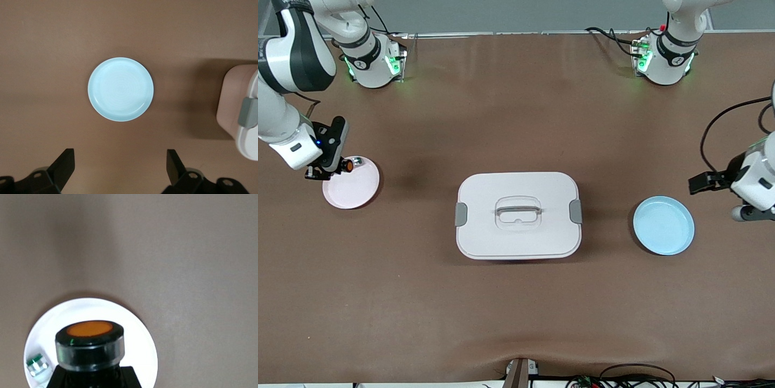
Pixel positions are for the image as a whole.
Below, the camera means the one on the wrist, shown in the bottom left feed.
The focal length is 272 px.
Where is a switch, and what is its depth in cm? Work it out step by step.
Location: (90, 343)
Edge pixels: (56, 347), (123, 345)
Apparent size = sqrt((123 - 56)^2 + (347 - 345)^2) = 67 px
True size ≈ 3.4 cm
Depth = focal length * true size / apparent size = 272 * 3.4 / 67 = 13.8 cm
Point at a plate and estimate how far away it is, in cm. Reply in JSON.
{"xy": [144, 346], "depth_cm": 37.0}
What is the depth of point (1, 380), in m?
0.40
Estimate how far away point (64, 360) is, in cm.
13.3
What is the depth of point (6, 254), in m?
0.37
